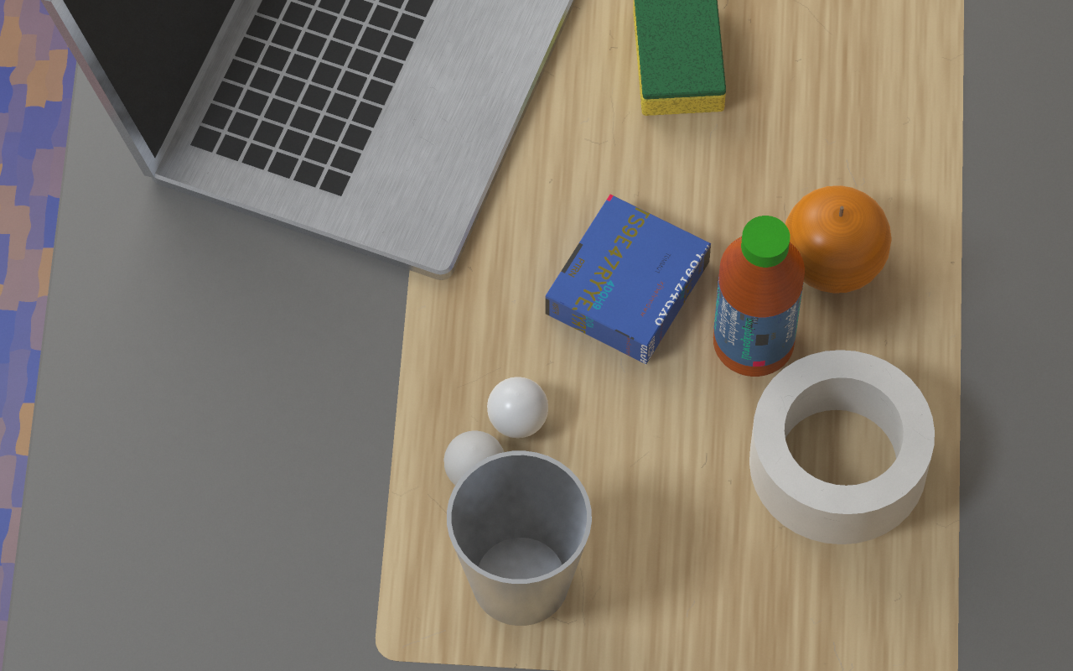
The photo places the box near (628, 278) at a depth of 2.22m.
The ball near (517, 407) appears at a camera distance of 2.16m.
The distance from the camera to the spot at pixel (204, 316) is 2.24m.
